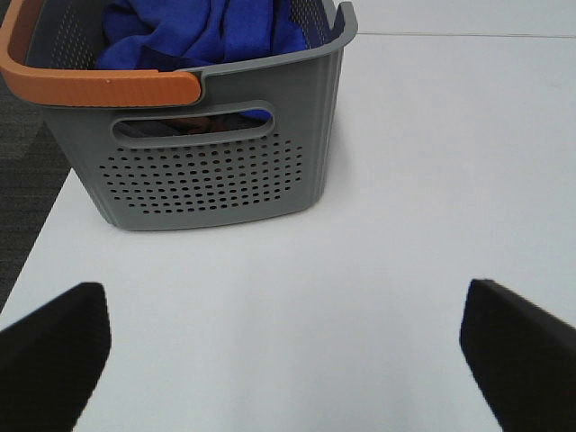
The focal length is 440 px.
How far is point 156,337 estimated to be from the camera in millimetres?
375

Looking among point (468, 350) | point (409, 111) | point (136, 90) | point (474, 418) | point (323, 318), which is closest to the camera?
point (468, 350)

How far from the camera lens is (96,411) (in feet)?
1.106

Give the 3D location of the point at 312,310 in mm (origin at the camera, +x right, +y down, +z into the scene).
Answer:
(23, 100, 390)

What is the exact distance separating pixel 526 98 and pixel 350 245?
0.341 meters

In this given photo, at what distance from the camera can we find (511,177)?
49.2cm

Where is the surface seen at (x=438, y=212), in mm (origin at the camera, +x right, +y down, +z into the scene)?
(158, 17, 461)

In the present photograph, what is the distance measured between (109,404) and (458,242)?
337 millimetres

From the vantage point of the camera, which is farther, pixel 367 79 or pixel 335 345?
pixel 367 79

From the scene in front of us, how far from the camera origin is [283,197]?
0.428m

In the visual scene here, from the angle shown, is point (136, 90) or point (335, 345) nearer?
point (136, 90)

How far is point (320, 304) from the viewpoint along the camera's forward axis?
0.394 meters

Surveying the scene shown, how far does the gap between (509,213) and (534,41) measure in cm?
36.5

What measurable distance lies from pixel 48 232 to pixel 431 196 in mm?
396

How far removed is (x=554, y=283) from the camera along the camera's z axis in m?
0.406

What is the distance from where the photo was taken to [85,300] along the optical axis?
0.346ft

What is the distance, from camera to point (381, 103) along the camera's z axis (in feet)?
1.922

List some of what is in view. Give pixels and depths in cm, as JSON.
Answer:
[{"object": "grey basket", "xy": [215, 181], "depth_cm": 38.8}, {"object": "towel", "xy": [208, 32], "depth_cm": 51.6}, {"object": "orange handle", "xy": [99, 85], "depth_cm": 29.0}]
